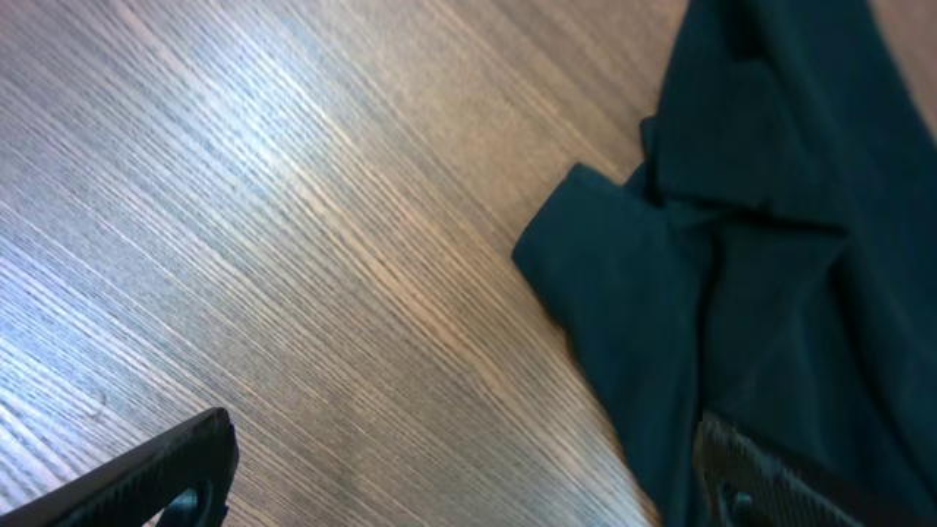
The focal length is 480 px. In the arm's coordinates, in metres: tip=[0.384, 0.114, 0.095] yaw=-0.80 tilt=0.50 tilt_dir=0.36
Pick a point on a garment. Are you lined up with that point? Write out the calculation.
Garment: pixel (587, 251)
Spot straight below the gripper: (412, 342)
Offset right in the picture ≈ 0.079 m
Offset up in the picture ≈ 0.040 m
Picture right, in the arm's axes = (cos(yaw), sin(yaw)) = (cos(-0.80), sin(-0.80)) = (0.697, -0.717)
Picture up, in the arm's axes = (-sin(yaw), cos(yaw)) = (0.717, 0.697)
Move = offset right · picture right + offset up · picture up = 0.079 · (0.697, -0.717) + 0.040 · (0.717, 0.697) = (0.084, -0.029) m
Goal = tip + move = (0.384, 0.114) + (0.084, -0.029) = (0.468, 0.085) m
Distance to move = √(0.084² + (-0.029)²) = 0.089 m
Lined up (within 0.02 m)? 0.089 ≥ 0.02, so no
